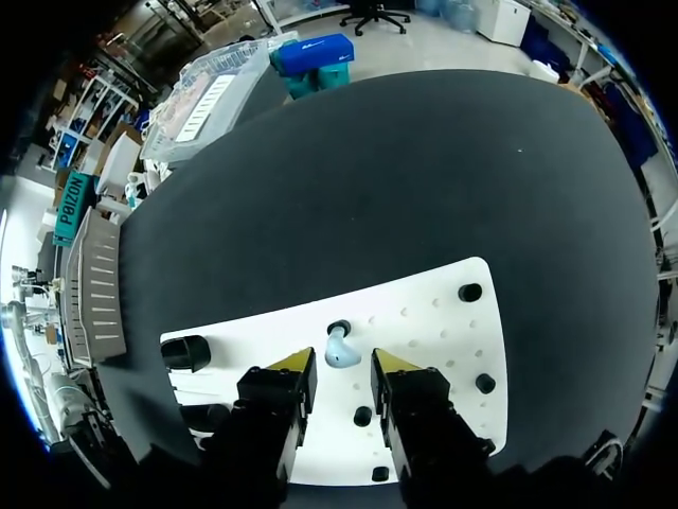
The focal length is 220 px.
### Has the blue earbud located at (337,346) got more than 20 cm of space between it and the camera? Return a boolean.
False

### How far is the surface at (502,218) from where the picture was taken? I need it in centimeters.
It's about 12.7 cm away.

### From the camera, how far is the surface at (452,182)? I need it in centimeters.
Approximately 13.7 cm.

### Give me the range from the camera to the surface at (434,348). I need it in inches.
It's 4.8 in away.

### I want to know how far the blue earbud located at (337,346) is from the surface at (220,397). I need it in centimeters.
~13.5 cm

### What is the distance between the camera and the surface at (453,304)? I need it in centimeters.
Approximately 12.2 cm.

